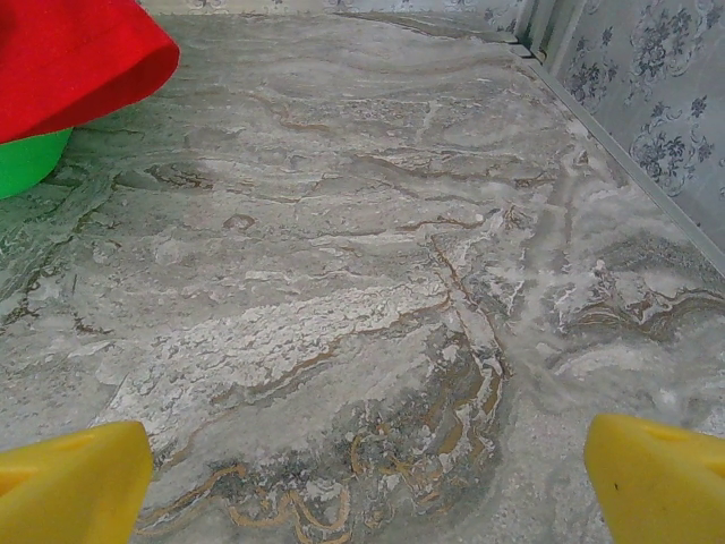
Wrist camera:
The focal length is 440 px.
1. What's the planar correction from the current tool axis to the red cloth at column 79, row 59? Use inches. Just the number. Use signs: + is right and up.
[-4.0, 2.9]
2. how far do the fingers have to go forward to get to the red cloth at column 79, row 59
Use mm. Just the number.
106
